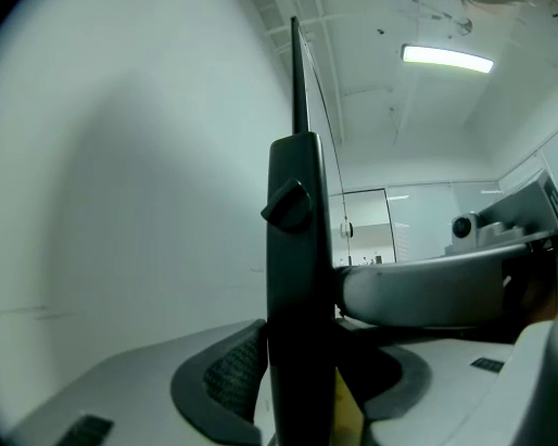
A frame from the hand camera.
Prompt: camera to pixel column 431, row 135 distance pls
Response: The camera is separated from pixel column 431, row 135 by 2.13 meters.

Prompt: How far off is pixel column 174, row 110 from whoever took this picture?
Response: The range from the camera to pixel column 174, row 110 is 0.42 meters.

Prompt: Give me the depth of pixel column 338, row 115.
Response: The estimated depth of pixel column 338, row 115 from the camera is 2.21 meters.

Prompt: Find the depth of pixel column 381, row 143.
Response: The distance between the lens and pixel column 381, row 143 is 2.53 meters.

